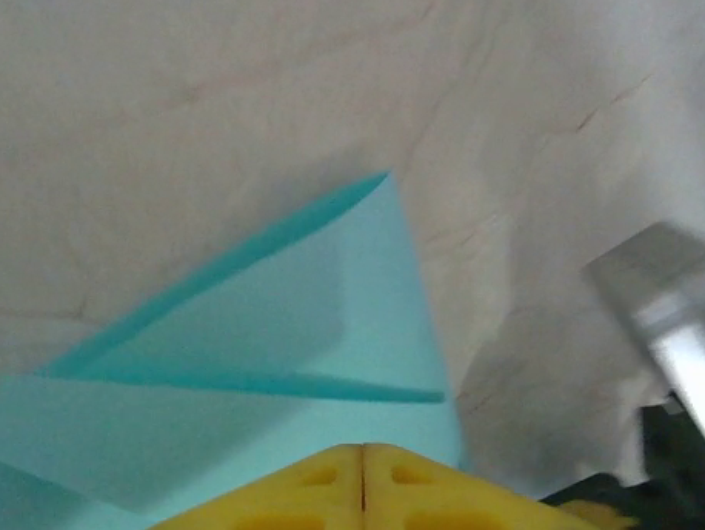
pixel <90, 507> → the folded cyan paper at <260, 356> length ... 3.8 cm
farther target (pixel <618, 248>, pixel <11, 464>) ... Pixel <618, 248>
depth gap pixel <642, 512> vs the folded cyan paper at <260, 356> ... 3.5 cm
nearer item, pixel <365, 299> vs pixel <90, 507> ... Pixel <90, 507>
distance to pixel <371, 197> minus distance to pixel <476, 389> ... -3.4 cm
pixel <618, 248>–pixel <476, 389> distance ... 5.2 cm
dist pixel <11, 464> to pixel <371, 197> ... 8.1 cm
